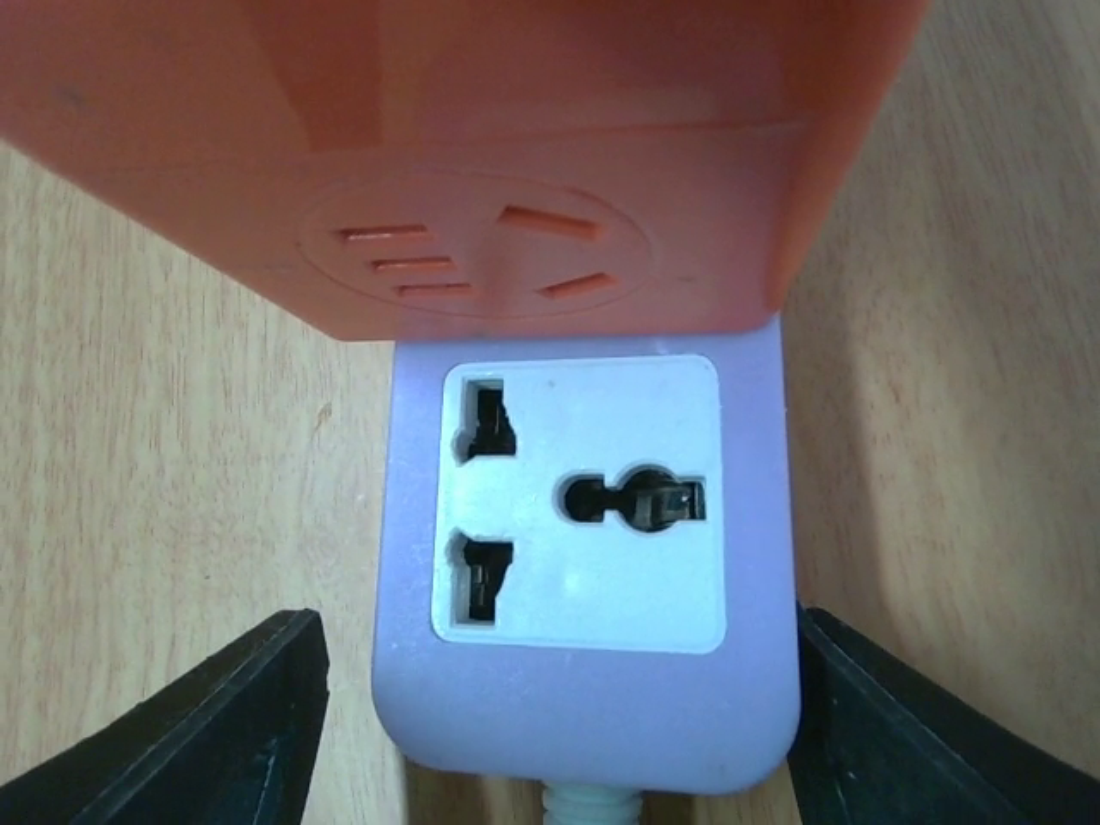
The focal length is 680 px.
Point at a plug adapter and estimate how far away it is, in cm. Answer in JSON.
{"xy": [586, 623], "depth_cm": 7.6}
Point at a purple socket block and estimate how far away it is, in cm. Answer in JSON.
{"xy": [690, 722], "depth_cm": 7.2}
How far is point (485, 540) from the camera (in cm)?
8.1
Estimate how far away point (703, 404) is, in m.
0.079
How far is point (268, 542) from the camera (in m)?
0.120
